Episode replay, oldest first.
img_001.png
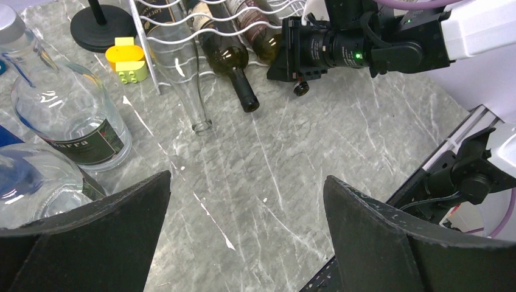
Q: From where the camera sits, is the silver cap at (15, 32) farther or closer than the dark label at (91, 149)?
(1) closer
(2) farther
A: (1) closer
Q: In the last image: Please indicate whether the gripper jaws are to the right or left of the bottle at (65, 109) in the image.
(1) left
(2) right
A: (2) right
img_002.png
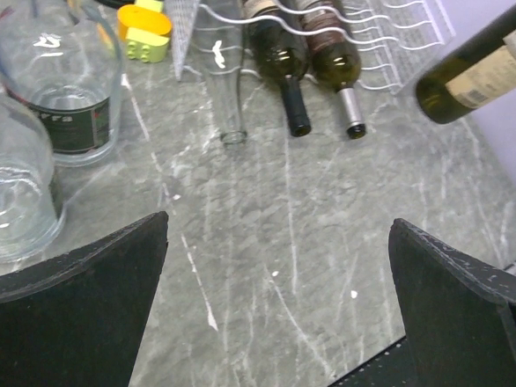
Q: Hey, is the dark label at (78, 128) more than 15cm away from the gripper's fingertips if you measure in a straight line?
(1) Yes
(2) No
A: (1) Yes
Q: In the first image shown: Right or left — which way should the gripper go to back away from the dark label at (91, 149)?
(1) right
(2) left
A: (1) right
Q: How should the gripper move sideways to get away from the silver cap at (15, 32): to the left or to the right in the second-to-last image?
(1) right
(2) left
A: (1) right
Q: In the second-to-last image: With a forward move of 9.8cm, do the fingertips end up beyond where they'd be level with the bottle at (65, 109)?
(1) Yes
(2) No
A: (2) No
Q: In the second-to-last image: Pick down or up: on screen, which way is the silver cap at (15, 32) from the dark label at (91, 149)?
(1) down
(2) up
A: (2) up
